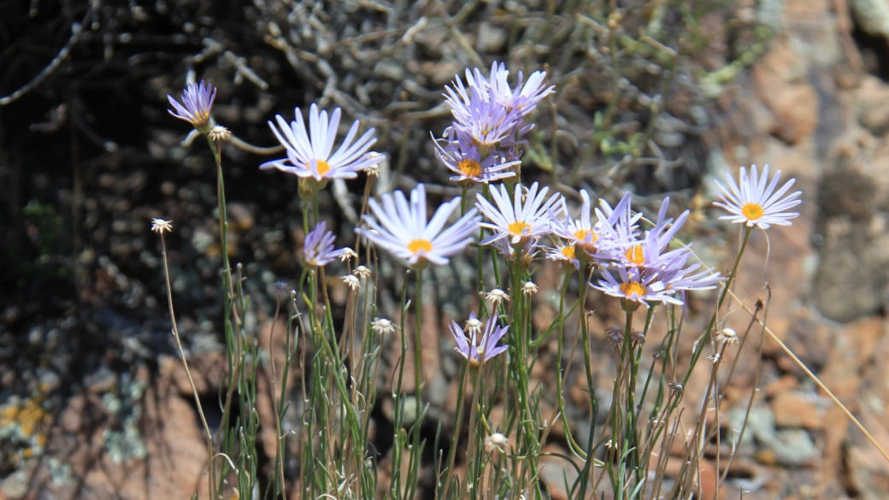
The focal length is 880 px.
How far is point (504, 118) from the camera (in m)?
0.310
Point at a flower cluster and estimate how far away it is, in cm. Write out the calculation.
Pixel: (488, 124)
Edges: (458, 182), (519, 71)
Size in the image = √((519 - 458)² + (182 - 71)²) = 127 px
True size ≈ 4.5 cm
Distance = focal length × true size / size in the image = 880 × 4.5 / 127 = 31.2 cm
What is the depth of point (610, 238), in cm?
29.9
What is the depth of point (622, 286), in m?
0.293
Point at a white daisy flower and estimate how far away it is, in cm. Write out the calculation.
Pixel: (320, 148)
Edges: (274, 136), (382, 156)
Size in the image = √((382 - 274)² + (156 - 136)²) = 110 px
True size ≈ 3.5 cm
Distance = focal length × true size / size in the image = 880 × 3.5 / 110 = 28.0 cm
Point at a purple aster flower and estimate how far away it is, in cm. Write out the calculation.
Pixel: (651, 262)
Edges: (612, 246), (715, 286)
Size in the image = √((715 - 612)² + (286 - 246)²) = 110 px
True size ≈ 3.7 cm
Distance = focal length × true size / size in the image = 880 × 3.7 / 110 = 29.6 cm
